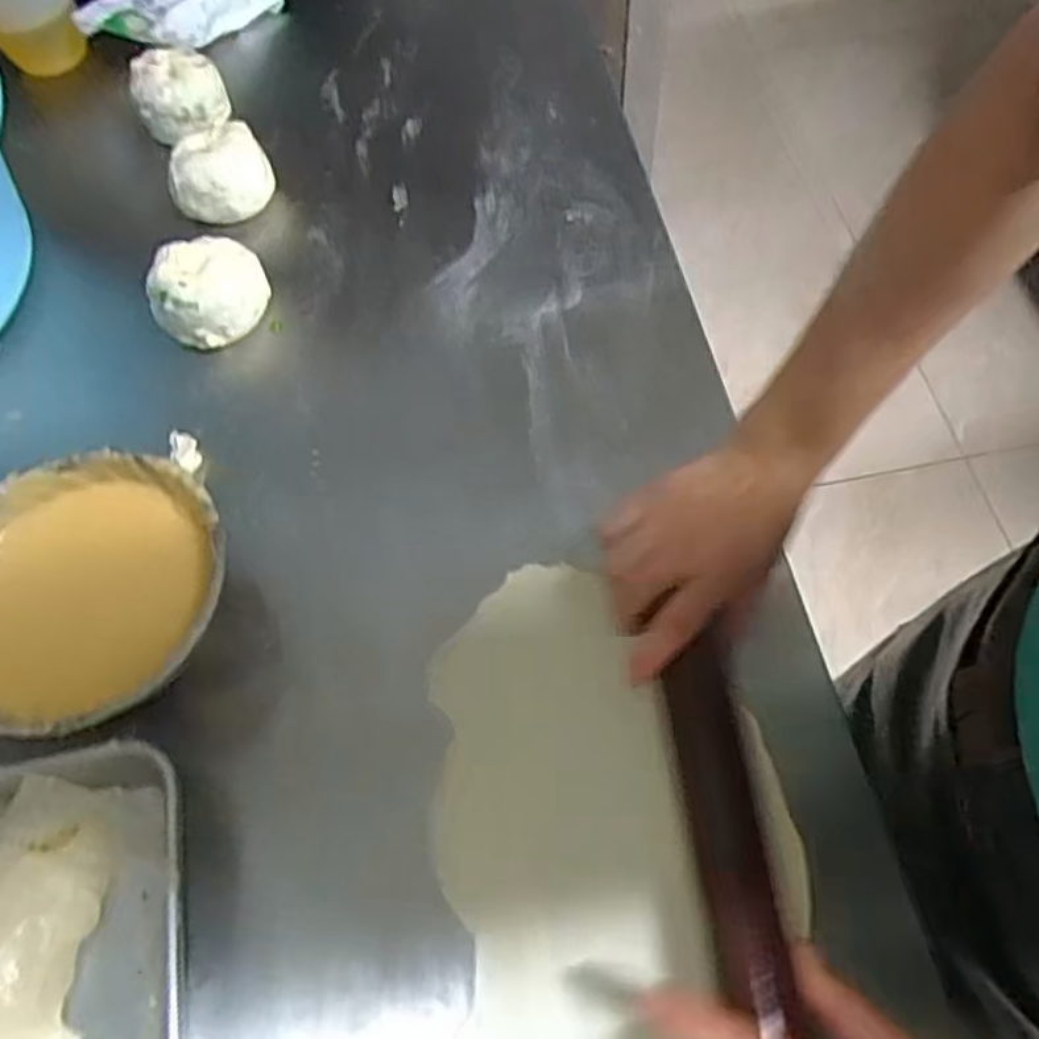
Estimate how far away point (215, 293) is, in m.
0.59
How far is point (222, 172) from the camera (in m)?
0.65
